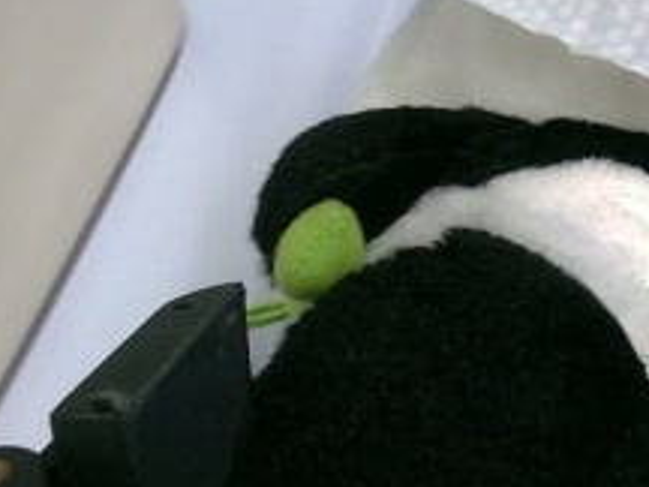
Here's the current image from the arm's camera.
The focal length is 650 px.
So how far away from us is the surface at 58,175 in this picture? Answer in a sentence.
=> The range from the camera to the surface at 58,175 is 248 millimetres.
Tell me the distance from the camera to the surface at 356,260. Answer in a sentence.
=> In camera coordinates, the surface at 356,260 has a depth of 118 millimetres.
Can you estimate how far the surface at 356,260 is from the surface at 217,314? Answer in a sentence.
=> Measured in 3D, the distance from the surface at 217,314 to the surface at 356,260 is 35 millimetres.
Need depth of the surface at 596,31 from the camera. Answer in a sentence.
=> The depth of the surface at 596,31 is 115 millimetres.
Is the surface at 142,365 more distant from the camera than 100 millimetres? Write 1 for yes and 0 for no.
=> 0
